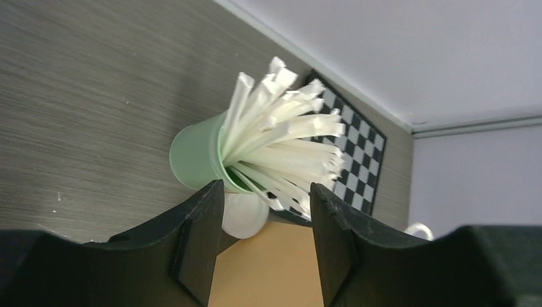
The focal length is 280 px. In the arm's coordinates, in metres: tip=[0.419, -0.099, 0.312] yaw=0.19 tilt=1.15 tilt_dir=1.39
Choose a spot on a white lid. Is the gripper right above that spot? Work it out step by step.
White lid: at (245, 208)
Spot straight below the gripper: (135, 192)
Offset right in the image ~ 0.170 m
Offset up in the image ~ -0.025 m
Image right, in the arm's axes = (cos(yaw), sin(yaw)) = (cos(0.19), sin(0.19)) = (0.982, 0.189)
Image up, in the arm's axes = (-sin(yaw), cos(yaw)) = (-0.189, 0.982)
Move = offset right * image right + offset up * image up = 0.170 * (0.982, 0.189) + (-0.025) * (-0.189, 0.982) = (0.172, 0.008) m
Goal = tip + move = (0.419, -0.099) + (0.172, 0.008) = (0.591, -0.091) m
Distance to move = sqrt(0.172**2 + 0.008**2) = 0.172 m
Lined up (within 0.02 m)? 0.172 >= 0.02, so no
